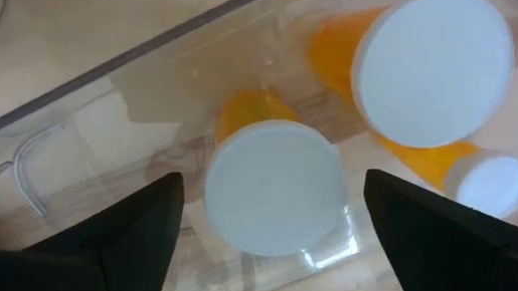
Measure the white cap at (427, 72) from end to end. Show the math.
Actual size ≈ 4.6 cm
Endpoints: (357, 106), (510, 34)
Apparent size = √((510 - 357)² + (106 - 34)²) = 169 px
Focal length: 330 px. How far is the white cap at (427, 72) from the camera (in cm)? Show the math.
Depth = focal length · actual size / apparent size = 330 · 4.6 / 169 = 9.0 cm
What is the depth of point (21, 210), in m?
0.173
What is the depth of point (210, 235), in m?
0.188
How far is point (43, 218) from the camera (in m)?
0.175
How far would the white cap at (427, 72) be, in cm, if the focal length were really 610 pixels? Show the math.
Depth = focal length · actual size / apparent size = 610 · 4.6 / 169 = 16.6 cm
